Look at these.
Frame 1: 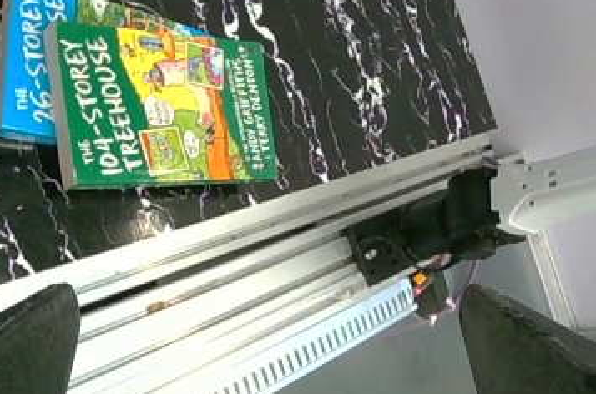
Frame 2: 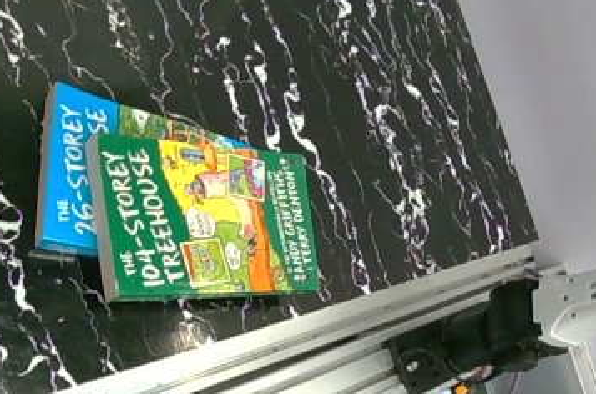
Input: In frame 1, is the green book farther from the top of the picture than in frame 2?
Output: No.
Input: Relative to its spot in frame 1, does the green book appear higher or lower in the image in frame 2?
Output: Lower.
